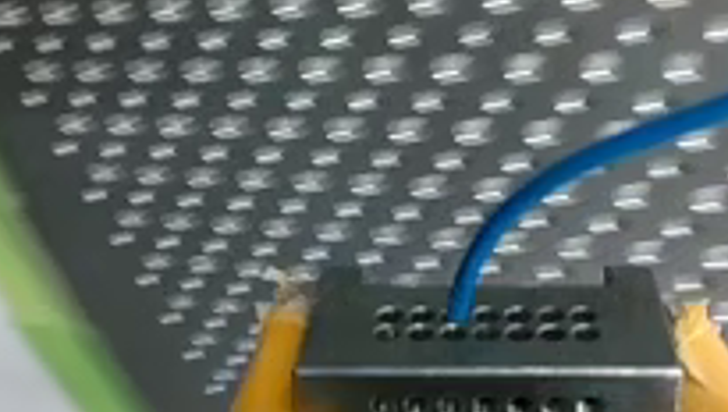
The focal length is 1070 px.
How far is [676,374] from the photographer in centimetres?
11.8

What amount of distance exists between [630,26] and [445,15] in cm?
4.5

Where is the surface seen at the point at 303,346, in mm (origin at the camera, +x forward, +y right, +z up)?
(127, -7, -16)

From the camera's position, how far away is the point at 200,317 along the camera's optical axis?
400 mm

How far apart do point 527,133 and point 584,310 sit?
148mm

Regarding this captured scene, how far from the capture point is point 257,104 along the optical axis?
0.310 m

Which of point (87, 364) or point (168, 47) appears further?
point (87, 364)

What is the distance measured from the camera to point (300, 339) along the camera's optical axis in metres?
0.137

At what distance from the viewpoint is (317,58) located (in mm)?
289

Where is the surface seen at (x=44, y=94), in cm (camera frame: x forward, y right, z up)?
(34.8, -10.0, 3.5)

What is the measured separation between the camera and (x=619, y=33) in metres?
0.241

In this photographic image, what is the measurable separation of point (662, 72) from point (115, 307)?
0.825ft

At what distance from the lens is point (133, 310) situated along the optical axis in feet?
1.366

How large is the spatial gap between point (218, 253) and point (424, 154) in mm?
103

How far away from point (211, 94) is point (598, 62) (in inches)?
4.68

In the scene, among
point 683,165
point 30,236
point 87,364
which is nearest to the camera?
point 683,165

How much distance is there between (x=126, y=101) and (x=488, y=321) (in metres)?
0.222

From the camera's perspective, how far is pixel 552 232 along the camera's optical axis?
293mm

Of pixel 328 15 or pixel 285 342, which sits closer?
pixel 285 342

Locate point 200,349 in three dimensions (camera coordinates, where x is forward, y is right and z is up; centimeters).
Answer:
(41.6, -6.2, -5.5)

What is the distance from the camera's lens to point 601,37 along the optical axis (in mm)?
243

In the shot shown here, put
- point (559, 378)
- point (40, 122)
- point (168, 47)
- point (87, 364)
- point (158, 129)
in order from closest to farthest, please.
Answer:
point (559, 378) < point (168, 47) < point (158, 129) < point (40, 122) < point (87, 364)

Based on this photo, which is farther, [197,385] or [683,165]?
[197,385]
